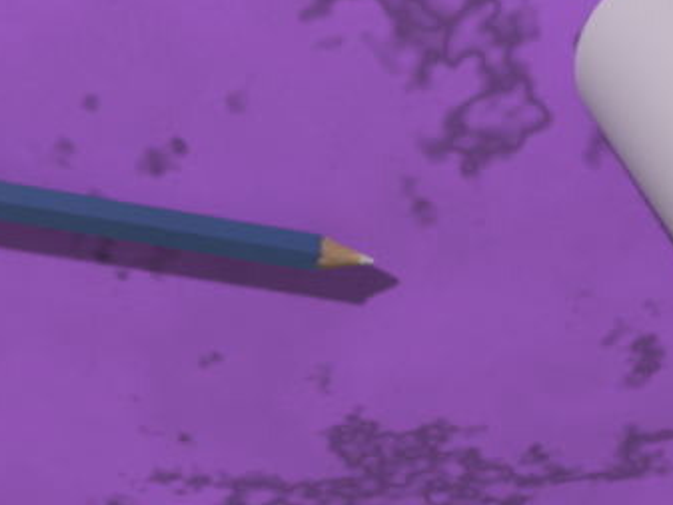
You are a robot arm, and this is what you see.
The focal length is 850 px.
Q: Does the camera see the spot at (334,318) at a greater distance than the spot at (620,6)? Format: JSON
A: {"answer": true}
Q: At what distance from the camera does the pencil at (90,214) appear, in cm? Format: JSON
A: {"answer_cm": 15.9}
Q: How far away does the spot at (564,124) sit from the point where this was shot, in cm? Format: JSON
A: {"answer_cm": 16.0}
